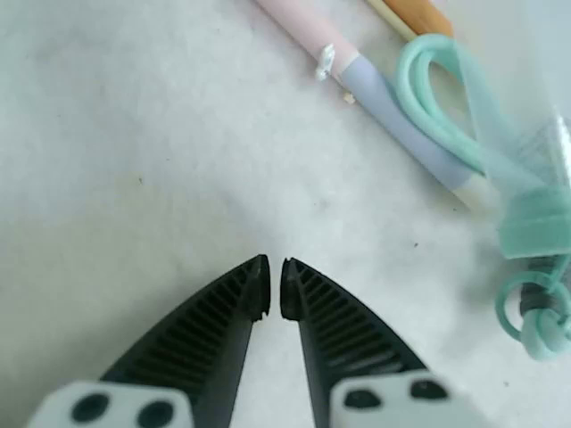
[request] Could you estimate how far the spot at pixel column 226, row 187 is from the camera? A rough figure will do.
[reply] I'd estimate 14cm.
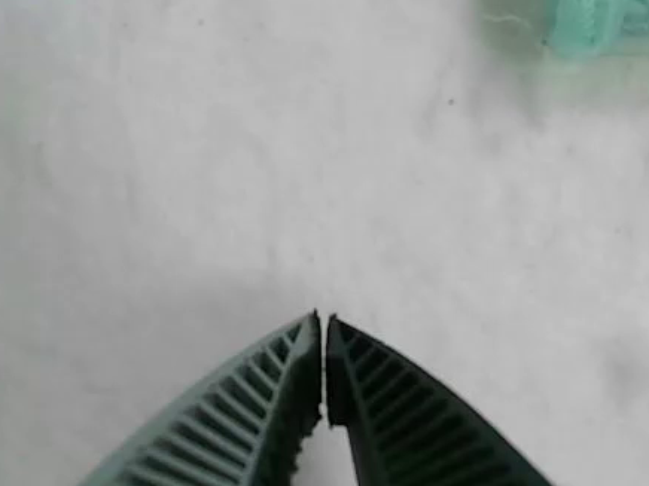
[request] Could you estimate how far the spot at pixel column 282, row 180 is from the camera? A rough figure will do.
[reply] I'd estimate 15cm.
